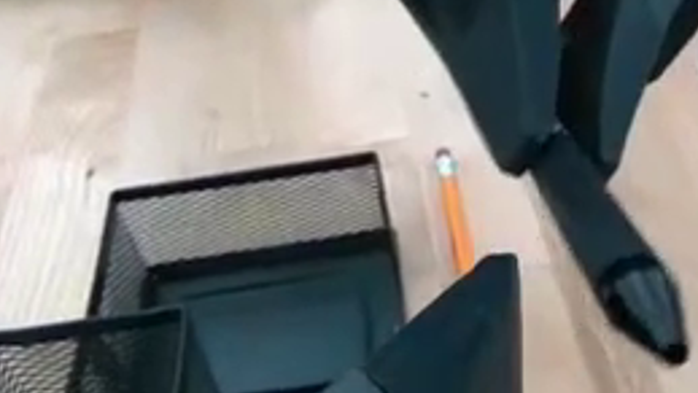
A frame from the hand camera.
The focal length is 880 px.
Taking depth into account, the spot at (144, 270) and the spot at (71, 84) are 16.1 centimeters apart.
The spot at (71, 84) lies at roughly 50.2 centimeters from the camera.
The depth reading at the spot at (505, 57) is 14.9 centimeters.
